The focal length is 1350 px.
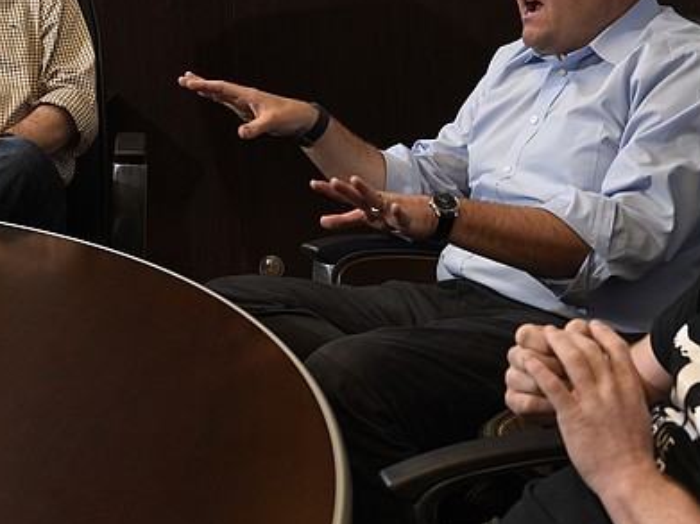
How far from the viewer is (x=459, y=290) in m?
2.23

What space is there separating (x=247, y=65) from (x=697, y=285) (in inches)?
86.8

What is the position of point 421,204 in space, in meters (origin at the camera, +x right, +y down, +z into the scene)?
(0.10, -0.08, 1.93)

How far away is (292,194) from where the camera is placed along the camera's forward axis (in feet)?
11.8

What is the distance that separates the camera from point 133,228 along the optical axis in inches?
98.9

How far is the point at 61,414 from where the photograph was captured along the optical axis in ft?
4.12

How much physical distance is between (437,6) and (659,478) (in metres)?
2.43

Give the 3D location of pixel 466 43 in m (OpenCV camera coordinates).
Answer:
(0.30, -0.57, 3.49)

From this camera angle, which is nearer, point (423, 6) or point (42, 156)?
point (42, 156)

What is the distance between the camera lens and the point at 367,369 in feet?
6.00

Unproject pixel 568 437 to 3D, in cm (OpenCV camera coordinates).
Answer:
(20, 16, 123)

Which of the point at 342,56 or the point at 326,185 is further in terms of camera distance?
the point at 342,56

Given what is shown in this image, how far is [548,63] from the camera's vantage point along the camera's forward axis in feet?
7.60

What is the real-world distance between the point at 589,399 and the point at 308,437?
10.3 inches

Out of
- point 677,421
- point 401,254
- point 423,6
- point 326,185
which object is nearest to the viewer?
point 677,421

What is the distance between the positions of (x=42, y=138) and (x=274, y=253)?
100cm

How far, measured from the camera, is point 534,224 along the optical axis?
1.97m

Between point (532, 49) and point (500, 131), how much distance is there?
0.15 m

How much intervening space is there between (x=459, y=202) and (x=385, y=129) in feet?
5.33

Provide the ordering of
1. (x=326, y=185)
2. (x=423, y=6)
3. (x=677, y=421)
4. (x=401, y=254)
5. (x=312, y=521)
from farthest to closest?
(x=423, y=6) → (x=401, y=254) → (x=326, y=185) → (x=677, y=421) → (x=312, y=521)

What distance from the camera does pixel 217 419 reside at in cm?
123

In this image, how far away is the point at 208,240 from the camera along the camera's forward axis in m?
3.61
